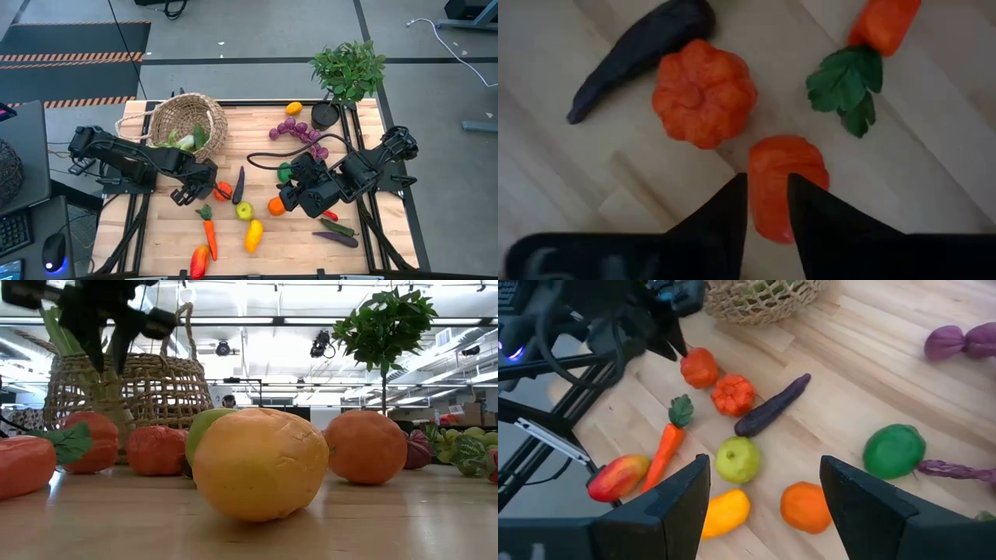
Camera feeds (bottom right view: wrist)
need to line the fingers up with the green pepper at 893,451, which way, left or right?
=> Right.
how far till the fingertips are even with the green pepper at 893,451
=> 19.9 centimeters.
